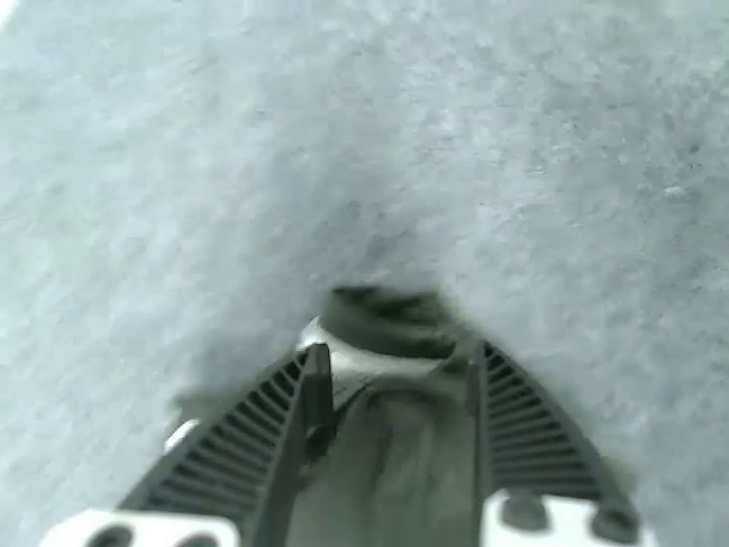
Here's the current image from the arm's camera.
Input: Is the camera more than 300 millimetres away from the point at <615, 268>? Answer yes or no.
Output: no
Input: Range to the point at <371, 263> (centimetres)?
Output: approximately 24.0 centimetres
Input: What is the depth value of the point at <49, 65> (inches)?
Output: approximately 11.7 inches
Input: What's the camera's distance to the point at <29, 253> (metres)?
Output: approximately 0.271 metres
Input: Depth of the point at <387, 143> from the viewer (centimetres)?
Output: approximately 25.2 centimetres
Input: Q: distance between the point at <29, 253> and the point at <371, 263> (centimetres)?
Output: approximately 18.2 centimetres
